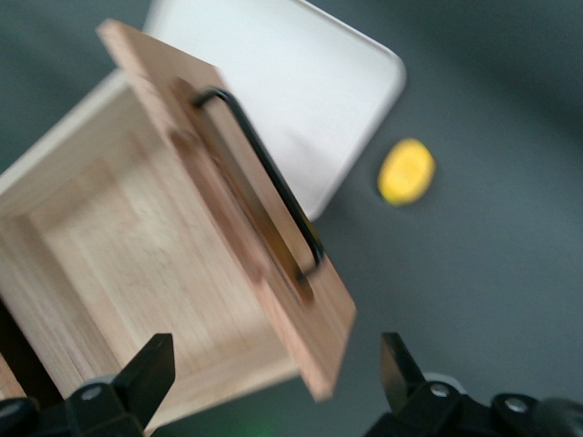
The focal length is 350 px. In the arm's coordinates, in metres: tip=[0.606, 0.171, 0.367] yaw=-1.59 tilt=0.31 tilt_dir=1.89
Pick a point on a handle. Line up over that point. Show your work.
Handle: at (304, 225)
Where the gripper would land: (323, 261)
Gap right in the picture ~ -0.014 m
Gap up in the picture ~ 0.026 m
Picture right, in the arm's axes = (cos(yaw), sin(yaw)) = (cos(-1.59), sin(-1.59)) = (-0.019, -1.000)
Picture up, in the arm's axes = (-sin(yaw), cos(yaw)) = (1.000, -0.019)
Move = gap right * picture right + gap up * picture up = -0.014 * (-0.019, -1.000) + 0.026 * (1.000, -0.019) = (0.026, 0.014) m
New position = tip + move = (0.606, 0.171) + (0.026, 0.014) = (0.632, 0.185) m
Distance to move = sqrt(0.026**2 + 0.014**2) = 0.030 m
Lined up before moving (within 0.02 m)? 0.030 >= 0.02, so no
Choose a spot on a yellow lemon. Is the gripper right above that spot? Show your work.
Yellow lemon: at (407, 168)
Where the gripper would land: (323, 261)
Gap right in the picture ~ 0.057 m
Gap up in the picture ~ 0.044 m
Picture right, in the arm's axes = (cos(yaw), sin(yaw)) = (cos(-1.59), sin(-1.59)) = (-0.019, -1.000)
Picture up, in the arm's axes = (-sin(yaw), cos(yaw)) = (1.000, -0.019)
Move = gap right * picture right + gap up * picture up = 0.057 * (-0.019, -1.000) + 0.044 * (1.000, -0.019) = (0.043, -0.058) m
New position = tip + move = (0.606, 0.171) + (0.043, -0.058) = (0.649, 0.113) m
Distance to move = sqrt(0.043**2 + (-0.058)**2) = 0.072 m
Lined up (within 0.02 m)? 0.072 >= 0.02, so no
